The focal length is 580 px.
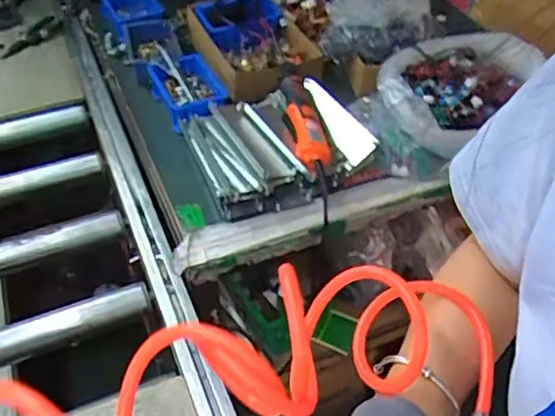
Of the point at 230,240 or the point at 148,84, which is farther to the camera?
the point at 148,84

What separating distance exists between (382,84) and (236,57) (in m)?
0.31

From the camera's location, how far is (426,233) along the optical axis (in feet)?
3.93

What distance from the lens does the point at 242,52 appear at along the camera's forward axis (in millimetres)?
1103

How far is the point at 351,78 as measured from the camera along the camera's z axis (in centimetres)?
103.6

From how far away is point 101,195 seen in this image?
3.732 ft

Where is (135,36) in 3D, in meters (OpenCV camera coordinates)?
(-0.291, -0.350, 1.185)

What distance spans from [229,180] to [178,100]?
263 mm

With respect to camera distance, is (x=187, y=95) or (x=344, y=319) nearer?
(x=187, y=95)

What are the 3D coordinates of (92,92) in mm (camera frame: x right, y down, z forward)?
(-372, -232, 1164)

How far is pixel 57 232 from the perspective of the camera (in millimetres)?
867

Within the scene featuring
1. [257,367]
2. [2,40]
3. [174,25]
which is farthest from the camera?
[2,40]

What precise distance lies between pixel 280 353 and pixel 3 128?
0.66 metres

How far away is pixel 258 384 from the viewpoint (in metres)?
0.31

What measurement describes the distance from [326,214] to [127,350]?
348 millimetres

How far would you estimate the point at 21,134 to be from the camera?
1098mm

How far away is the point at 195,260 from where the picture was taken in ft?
2.53

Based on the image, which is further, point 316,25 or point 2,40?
point 2,40

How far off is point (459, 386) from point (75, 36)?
1135mm

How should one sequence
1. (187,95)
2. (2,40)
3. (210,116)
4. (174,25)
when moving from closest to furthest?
(210,116)
(187,95)
(174,25)
(2,40)

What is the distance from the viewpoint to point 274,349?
3.541 feet

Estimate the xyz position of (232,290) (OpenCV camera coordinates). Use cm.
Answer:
(-8.3, 15.3, 107.1)

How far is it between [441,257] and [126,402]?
0.99 m
